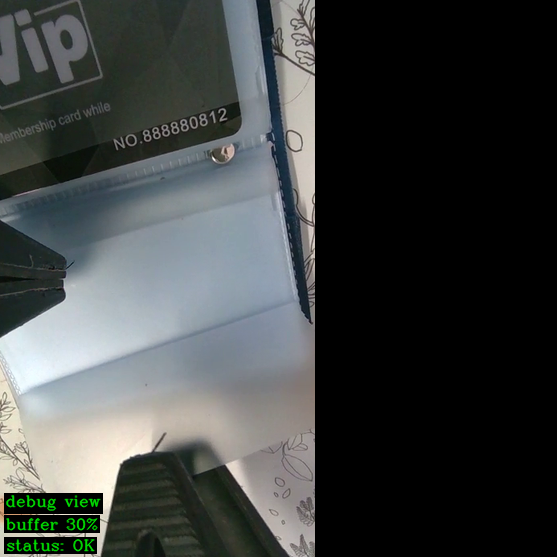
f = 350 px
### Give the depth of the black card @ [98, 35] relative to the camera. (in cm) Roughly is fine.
7

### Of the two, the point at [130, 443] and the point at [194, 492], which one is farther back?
point at [130, 443]

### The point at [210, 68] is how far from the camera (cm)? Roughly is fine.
7

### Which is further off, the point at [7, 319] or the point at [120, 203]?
point at [120, 203]

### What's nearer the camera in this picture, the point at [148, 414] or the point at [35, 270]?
point at [35, 270]

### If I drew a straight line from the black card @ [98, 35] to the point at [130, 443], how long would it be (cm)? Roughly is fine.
10

